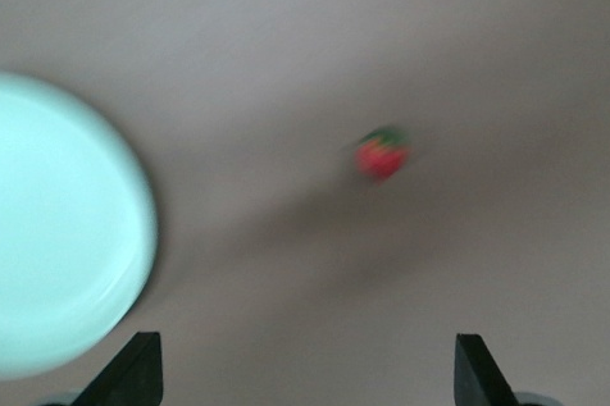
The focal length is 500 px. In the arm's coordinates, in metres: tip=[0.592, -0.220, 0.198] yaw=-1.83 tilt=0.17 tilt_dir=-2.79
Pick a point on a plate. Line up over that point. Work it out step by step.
Plate: at (42, 231)
Spot straight below the gripper: (298, 180)
Gap right in the image ≈ -0.178 m
Gap up in the image ≈ -0.027 m
Image right, in the arm's axes = (cos(yaw), sin(yaw)) = (cos(-1.83), sin(-1.83)) = (-0.256, -0.967)
Image up, in the arm's axes = (-sin(yaw), cos(yaw)) = (0.967, -0.256)
Move = gap right × image right + gap up × image up = -0.178 × (-0.256, -0.967) + (-0.027) × (0.967, -0.256) = (0.019, 0.179) m
New position = tip + move = (0.592, -0.220) + (0.019, 0.179) = (0.611, -0.041) m
Distance to move = √(0.019² + 0.179²) = 0.180 m
Lined up before moving (within 0.02 m)? 0.180 ≥ 0.02, so no
